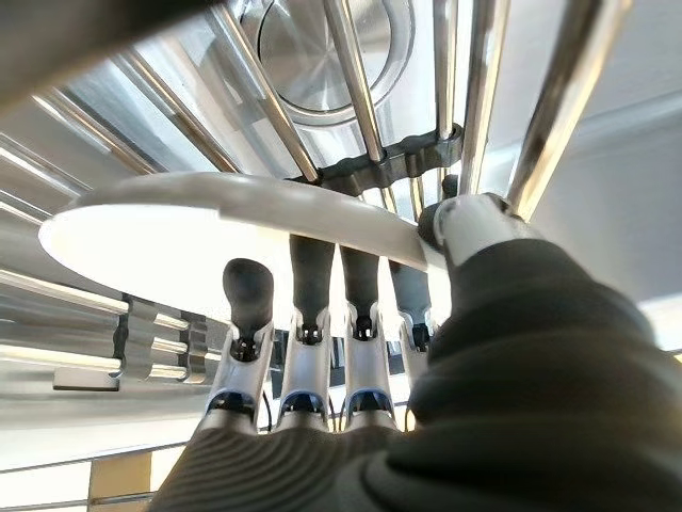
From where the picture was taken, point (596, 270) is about 30cm away.
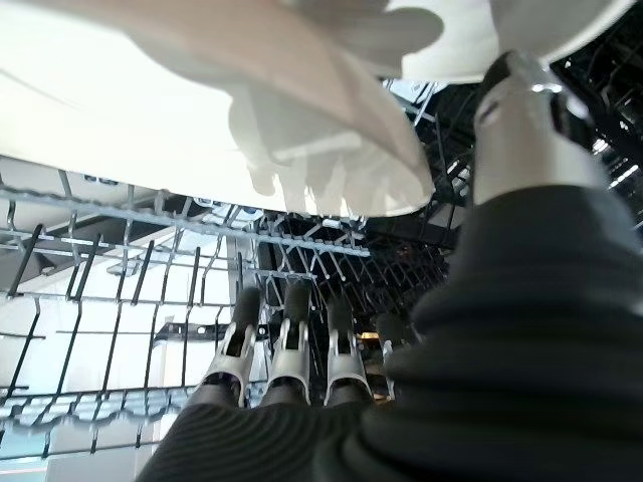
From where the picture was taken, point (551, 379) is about 4cm away.
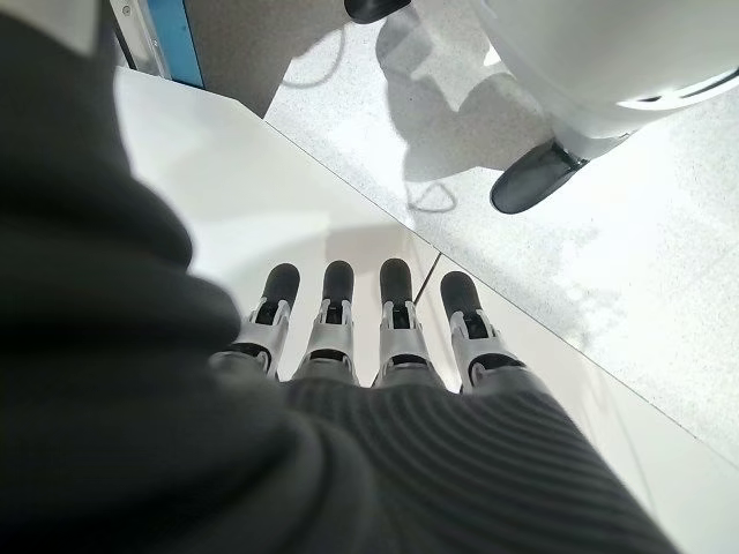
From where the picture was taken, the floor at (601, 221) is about 48cm away.
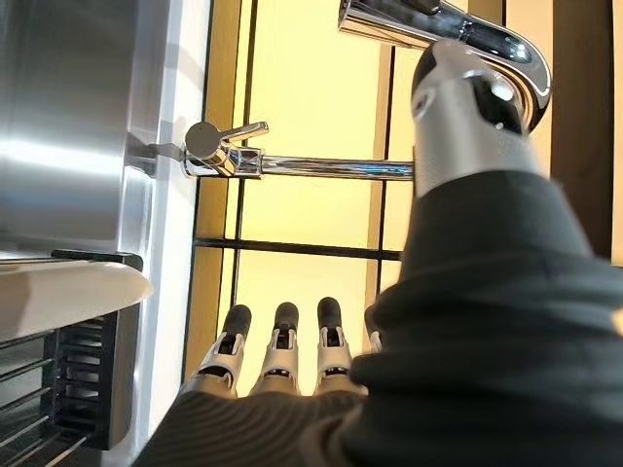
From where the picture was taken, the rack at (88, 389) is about 31cm away.
